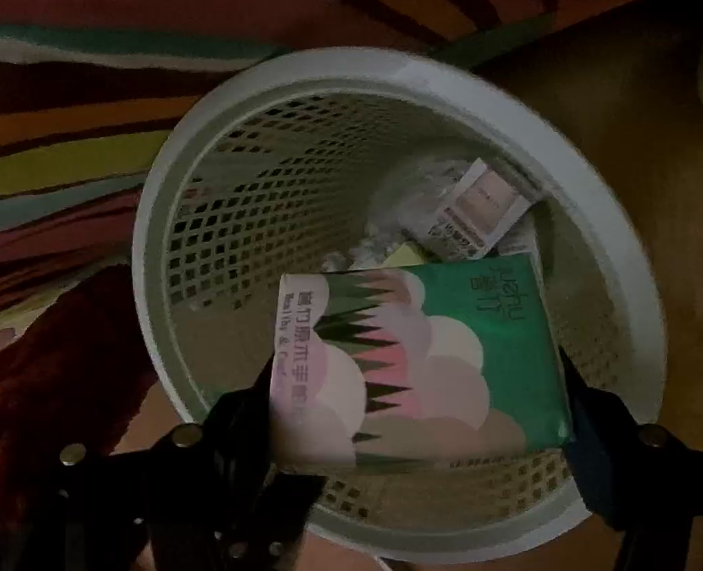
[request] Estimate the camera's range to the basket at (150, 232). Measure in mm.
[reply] 201
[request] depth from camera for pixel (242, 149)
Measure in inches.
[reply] 7.7
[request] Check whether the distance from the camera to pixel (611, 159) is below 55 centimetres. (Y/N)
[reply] Y
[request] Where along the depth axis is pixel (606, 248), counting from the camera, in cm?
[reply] 10.9
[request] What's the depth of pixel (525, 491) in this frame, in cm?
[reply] 17.9
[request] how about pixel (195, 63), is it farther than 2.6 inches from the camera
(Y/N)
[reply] Y
